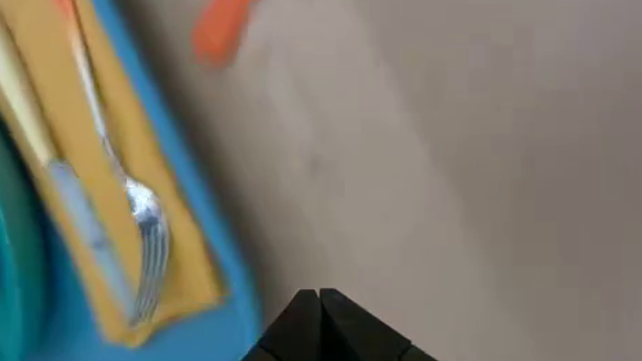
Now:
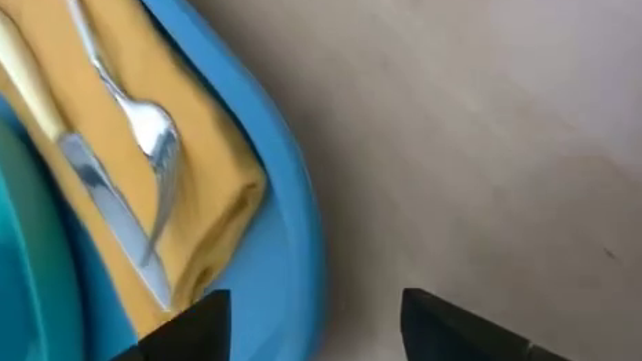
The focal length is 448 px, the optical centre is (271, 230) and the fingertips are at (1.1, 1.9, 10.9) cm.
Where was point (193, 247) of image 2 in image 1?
[175, 312]
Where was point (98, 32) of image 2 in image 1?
[106, 107]
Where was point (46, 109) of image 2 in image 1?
[38, 130]
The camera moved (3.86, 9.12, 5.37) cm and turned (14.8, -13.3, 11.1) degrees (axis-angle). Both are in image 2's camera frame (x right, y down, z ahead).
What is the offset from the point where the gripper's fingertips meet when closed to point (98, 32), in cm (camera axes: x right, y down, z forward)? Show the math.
Match in image 1: (106, 107)
Lens distortion: small
Corrected for the turn = (106, 107) rotated by (-14.8, 13.3, -11.1) degrees = (212, 250)
Shift in y = 250 - 32 = 218 px
Pixels from centre = 250 - 230 = 20 px
Depth = (focal length × move down - pixels from centre × move ahead) / shift = (448 × 9.12 - 20 × 5.37) / 218 = (4085.76 - 107.4) / 218 = 3978.36 / 218 = 18.2 cm
Right of the camera = (x - centre x) × depth / focal length = (98 - 271) × 18.2 / 448 = -7.0 cm
Down from the camera = (y - centre y) × depth / focal length = (32 - 230) × 18.2 / 448 = -8.0 cm
From the fingertips = (right, down, depth) - fingertips = (-7.0, -8.0, 18.2) - (1.1, 1.9, 10.9) = (-8.1, -9.9, 7.3) cm
Between the fingers? no
